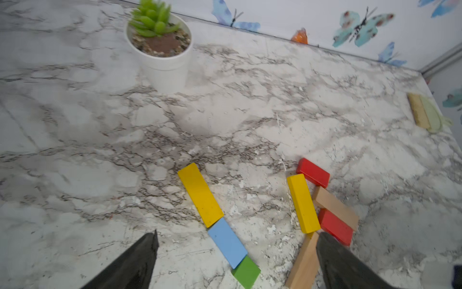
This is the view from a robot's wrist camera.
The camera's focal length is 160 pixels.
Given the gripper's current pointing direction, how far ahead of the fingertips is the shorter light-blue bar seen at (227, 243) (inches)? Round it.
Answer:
roughly 3in
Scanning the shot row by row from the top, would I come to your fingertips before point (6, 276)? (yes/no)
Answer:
yes
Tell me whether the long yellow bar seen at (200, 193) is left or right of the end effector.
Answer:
left
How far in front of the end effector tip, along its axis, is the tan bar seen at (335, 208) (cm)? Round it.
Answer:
roughly 15cm
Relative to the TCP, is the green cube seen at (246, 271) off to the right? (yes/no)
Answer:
yes
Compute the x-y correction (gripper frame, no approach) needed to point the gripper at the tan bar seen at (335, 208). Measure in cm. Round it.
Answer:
right: 18cm and down: 14cm
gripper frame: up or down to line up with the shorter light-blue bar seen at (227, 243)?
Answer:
down
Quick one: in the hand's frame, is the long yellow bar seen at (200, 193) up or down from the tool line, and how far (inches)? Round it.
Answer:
down: 3in
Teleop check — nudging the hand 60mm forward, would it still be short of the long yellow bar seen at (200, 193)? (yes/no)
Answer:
yes
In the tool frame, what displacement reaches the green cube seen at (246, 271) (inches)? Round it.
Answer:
right: 1in, down: 6in and forward: 3in
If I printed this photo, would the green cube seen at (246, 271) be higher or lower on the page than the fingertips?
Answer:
lower
